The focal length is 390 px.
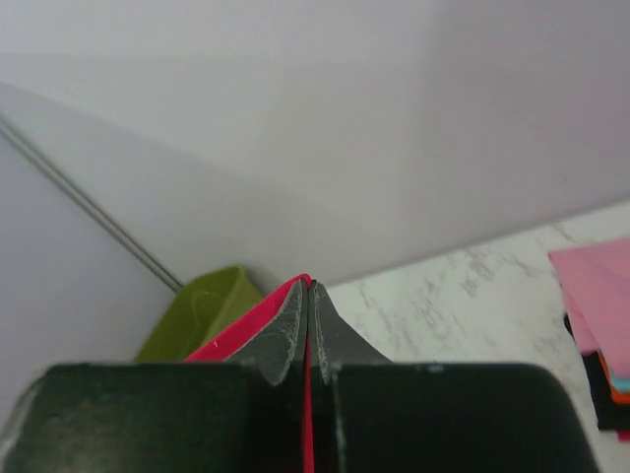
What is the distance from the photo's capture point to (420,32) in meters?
0.574

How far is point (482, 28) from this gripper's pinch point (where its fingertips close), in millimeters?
576

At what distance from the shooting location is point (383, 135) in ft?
2.284

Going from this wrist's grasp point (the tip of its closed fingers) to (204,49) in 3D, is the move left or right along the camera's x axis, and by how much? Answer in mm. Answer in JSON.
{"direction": "left", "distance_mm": 186}

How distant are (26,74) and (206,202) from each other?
1.416 feet

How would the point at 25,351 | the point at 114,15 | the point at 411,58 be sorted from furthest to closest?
the point at 25,351
the point at 114,15
the point at 411,58

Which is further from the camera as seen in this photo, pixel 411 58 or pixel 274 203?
pixel 274 203

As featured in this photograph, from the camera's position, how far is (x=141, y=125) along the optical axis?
0.792 m

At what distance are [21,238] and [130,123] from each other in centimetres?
35.2

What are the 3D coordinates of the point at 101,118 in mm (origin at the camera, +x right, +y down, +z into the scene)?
(-444, -249, 802)

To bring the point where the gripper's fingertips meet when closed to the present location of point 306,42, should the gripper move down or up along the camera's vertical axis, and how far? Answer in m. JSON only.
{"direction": "up", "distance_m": 0.334}

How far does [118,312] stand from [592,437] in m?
0.974

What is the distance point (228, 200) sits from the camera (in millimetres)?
878

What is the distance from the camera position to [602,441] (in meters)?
0.458

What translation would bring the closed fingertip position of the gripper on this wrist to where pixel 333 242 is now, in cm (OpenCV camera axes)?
(4.8, -0.8, 74.9)

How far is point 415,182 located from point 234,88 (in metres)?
0.383

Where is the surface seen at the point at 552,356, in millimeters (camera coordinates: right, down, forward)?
(352, 174, 560)

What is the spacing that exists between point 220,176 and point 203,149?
0.071 metres

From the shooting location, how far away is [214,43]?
2.131 feet

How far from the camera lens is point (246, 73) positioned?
0.672m

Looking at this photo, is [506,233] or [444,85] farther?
[506,233]

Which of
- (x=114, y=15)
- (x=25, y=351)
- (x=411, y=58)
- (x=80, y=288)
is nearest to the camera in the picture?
(x=411, y=58)

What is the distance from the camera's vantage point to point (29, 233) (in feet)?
2.773

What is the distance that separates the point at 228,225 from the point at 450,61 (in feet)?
1.935

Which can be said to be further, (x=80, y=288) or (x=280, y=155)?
(x=80, y=288)

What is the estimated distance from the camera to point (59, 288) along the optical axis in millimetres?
867

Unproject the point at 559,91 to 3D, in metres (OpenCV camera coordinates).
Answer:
(0.380, -0.226, 0.588)
